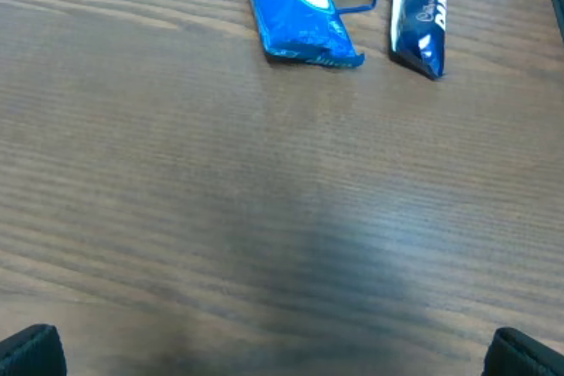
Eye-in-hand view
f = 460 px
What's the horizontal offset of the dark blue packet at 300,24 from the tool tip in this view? 0.7 inches to the right.
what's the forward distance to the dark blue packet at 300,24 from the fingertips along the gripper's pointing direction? Around 7.7 inches.
